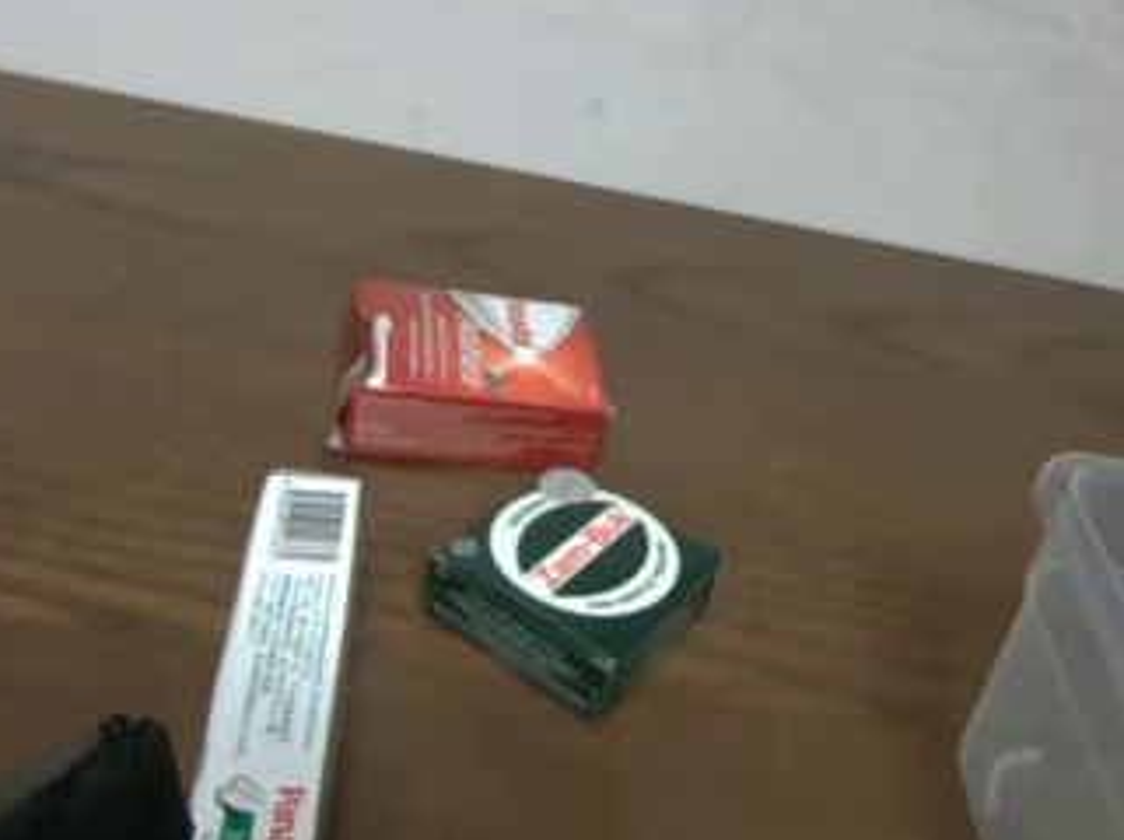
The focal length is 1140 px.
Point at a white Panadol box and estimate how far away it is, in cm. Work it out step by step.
Position in the image: (271, 729)
Endpoints: (206, 726), (331, 748)
Apparent size = sqrt((331 - 206)**2 + (748 - 726)**2) = 127 px
Real size ~ 2.5 cm
Depth = focal length * real size / apparent size = 1140 * 2.5 / 127 = 22.4 cm
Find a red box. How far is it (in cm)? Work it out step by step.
Position in the image: (470, 369)
Endpoints: (343, 365), (605, 386)
Apparent size = sqrt((605 - 343)**2 + (386 - 365)**2) = 263 px
Real size ~ 8.8 cm
Depth = focal length * real size / apparent size = 1140 * 8.8 / 263 = 38.1 cm
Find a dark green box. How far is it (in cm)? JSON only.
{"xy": [572, 586], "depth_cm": 31.9}
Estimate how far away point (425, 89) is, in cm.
58.0
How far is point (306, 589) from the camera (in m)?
0.261
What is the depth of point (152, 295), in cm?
43.4
